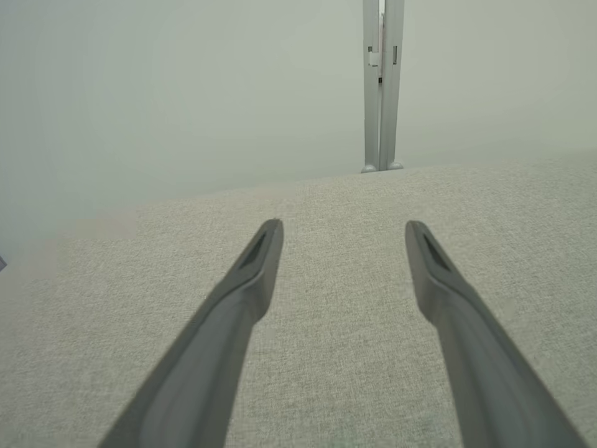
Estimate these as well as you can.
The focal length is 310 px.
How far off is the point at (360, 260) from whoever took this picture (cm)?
About 27.0 cm.

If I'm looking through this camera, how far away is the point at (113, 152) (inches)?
The point at (113, 152) sits about 27.8 in away.

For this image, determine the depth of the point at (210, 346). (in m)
0.065 m.

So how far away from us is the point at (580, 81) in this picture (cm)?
The depth is 61.9 cm.

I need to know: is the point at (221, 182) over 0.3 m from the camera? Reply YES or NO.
YES

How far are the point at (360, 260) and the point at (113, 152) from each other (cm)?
Around 66.4 cm.

